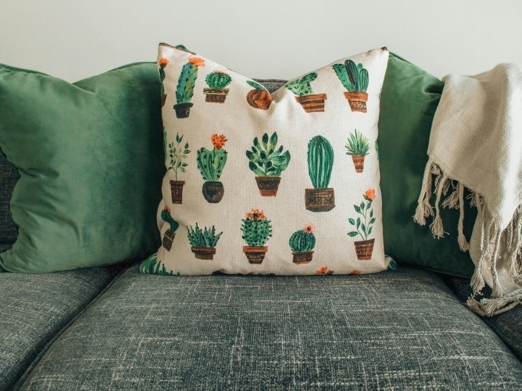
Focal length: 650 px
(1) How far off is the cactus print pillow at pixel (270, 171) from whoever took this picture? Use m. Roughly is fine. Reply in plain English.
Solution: The cactus print pillow at pixel (270, 171) lies at roughly 1.2 meters from the camera.
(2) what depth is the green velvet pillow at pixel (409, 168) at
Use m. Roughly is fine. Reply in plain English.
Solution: In this image, the depth of the green velvet pillow at pixel (409, 168) is roughly 1.3 meters.
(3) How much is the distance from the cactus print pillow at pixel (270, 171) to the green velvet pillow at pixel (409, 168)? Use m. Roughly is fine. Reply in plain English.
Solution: The 3D distance between the cactus print pillow at pixel (270, 171) and the green velvet pillow at pixel (409, 168) comes to 0.3 meters.
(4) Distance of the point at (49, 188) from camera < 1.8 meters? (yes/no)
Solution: yes
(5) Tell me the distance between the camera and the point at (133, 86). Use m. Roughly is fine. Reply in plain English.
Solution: The camera sees the point at (133, 86) at a depth of 1.4 meters.
